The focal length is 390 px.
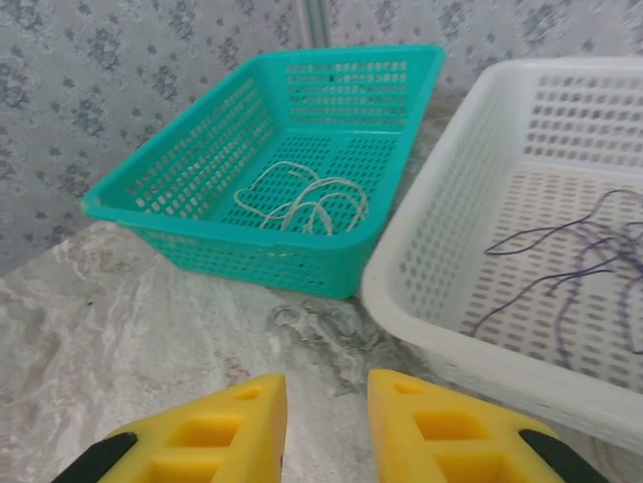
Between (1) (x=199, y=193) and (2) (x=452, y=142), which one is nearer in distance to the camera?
(2) (x=452, y=142)

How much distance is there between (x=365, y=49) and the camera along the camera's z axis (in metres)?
0.49

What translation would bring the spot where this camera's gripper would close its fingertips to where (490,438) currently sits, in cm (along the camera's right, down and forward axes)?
(2.6, -0.4, -3.1)

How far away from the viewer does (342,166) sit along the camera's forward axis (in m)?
0.49

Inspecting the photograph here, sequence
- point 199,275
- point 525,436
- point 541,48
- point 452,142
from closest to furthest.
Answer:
point 525,436 → point 452,142 → point 199,275 → point 541,48

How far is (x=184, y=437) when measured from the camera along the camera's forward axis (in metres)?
0.07

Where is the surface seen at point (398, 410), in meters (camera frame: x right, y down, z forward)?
(0.014, 0.031, 0.071)

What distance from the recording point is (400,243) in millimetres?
235

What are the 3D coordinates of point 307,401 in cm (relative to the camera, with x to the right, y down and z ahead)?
(-1.1, 11.5, 28.1)

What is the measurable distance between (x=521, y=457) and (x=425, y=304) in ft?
0.71

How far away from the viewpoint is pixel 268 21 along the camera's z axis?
64.0 cm

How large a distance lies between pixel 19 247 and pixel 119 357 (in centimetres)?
29.3

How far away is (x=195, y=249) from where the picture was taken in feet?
1.09

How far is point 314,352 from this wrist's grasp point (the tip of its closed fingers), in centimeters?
22.1

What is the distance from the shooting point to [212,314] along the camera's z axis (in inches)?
13.94

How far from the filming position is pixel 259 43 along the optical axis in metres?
0.64

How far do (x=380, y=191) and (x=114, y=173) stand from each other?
248 mm

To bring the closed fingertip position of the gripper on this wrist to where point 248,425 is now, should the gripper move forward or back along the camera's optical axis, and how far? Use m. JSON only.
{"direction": "back", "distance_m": 0.026}

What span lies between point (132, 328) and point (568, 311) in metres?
0.36

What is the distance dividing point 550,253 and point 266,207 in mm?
288

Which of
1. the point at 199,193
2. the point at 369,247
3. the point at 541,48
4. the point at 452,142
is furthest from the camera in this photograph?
the point at 541,48

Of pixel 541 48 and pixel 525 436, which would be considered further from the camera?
pixel 541 48

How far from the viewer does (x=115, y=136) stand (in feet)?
1.77

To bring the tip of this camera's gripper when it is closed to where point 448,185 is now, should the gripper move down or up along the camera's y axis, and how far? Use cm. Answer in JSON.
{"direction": "up", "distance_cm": 7.8}

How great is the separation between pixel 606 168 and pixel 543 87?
103mm

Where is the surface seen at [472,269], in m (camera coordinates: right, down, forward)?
(0.127, 0.023, 0.331)

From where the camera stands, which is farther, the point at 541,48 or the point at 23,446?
the point at 541,48
